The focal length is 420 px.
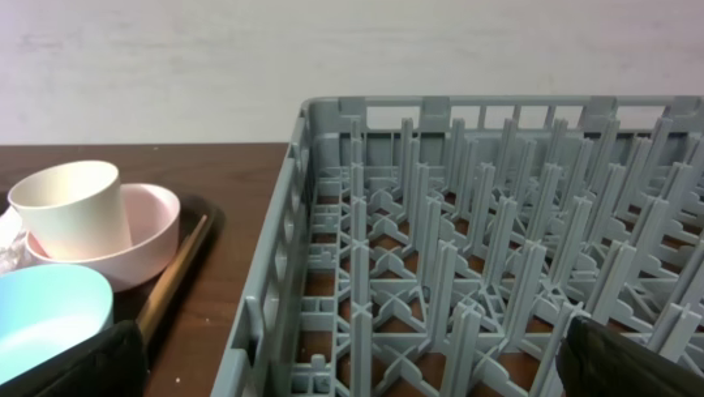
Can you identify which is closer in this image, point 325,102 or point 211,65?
point 325,102

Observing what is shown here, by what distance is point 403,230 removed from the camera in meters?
0.42

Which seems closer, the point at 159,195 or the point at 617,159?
the point at 159,195

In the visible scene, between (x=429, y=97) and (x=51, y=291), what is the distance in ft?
1.30

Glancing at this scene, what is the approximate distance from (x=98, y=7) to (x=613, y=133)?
25.11 inches

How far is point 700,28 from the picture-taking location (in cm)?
53.1

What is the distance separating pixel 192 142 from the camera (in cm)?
61.7

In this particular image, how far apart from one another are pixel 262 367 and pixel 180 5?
1.625ft

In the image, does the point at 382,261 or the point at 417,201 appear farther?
the point at 417,201

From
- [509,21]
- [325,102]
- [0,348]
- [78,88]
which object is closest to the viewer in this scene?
[0,348]

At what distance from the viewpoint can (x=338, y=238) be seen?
0.39 meters

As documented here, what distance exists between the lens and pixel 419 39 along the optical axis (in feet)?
1.80

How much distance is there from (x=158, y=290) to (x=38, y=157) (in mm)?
403

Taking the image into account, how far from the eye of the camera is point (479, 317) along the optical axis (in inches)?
9.03

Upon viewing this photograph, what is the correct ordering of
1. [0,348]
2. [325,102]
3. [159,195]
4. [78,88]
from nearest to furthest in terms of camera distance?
[0,348]
[159,195]
[325,102]
[78,88]

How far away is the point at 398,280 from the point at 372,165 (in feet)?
0.67

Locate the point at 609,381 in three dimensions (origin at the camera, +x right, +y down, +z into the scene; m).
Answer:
(0.048, 0.034, 0.079)

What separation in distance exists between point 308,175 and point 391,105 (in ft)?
0.45

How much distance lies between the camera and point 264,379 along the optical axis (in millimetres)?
192

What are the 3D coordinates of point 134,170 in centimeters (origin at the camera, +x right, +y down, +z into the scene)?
(-28.1, -3.6, 54.1)

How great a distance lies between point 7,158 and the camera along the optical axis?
0.57 meters

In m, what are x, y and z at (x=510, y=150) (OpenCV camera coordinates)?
(0.176, -0.053, 0.472)

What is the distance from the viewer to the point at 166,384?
0.890ft
